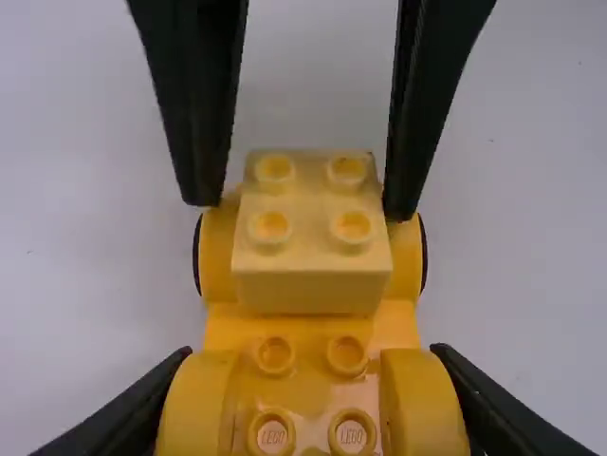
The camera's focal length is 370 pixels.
> How wide is the pale block where the fingers would close on it? No need to be exact.
approx. 3cm
